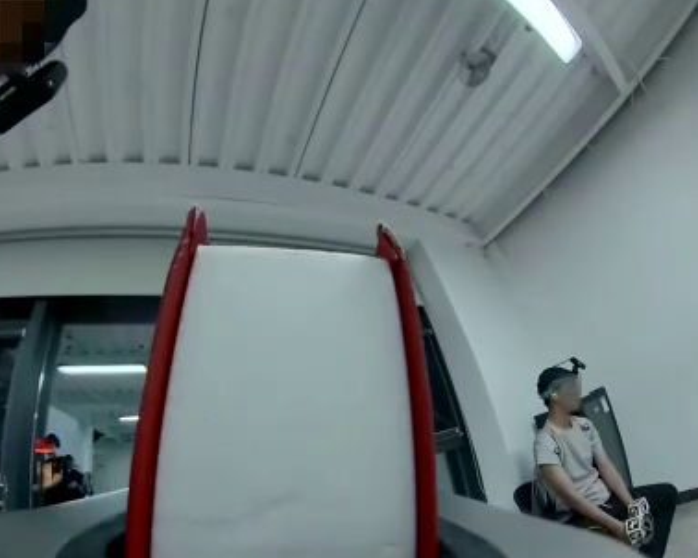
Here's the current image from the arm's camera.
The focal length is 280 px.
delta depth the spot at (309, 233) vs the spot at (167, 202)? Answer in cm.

Roughly 60 centimetres farther from the camera.

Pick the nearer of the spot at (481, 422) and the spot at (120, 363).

The spot at (481, 422), I think.

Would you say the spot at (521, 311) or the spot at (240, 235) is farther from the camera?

I think the spot at (521, 311).

